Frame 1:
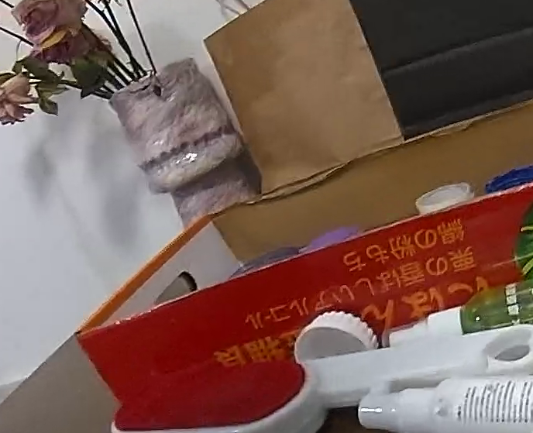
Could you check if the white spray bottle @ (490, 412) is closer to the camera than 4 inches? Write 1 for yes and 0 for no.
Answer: 0
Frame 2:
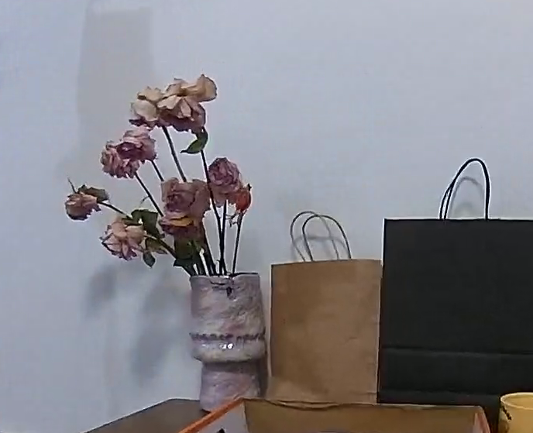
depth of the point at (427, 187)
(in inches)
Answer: 38.0
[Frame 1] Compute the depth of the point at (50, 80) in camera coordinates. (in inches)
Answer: 28.8
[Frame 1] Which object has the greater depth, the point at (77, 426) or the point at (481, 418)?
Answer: point at (77, 426)
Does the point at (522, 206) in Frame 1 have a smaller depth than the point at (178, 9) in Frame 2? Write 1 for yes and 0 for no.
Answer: 1
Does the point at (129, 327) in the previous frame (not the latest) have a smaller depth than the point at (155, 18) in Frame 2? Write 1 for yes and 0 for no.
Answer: 1
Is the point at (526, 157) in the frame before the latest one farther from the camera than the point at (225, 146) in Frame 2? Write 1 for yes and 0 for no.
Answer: 0
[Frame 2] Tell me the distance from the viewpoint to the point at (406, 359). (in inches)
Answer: 33.2
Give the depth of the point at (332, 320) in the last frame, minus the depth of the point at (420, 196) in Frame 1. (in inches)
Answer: 19.2
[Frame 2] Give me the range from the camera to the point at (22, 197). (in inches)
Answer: 53.2
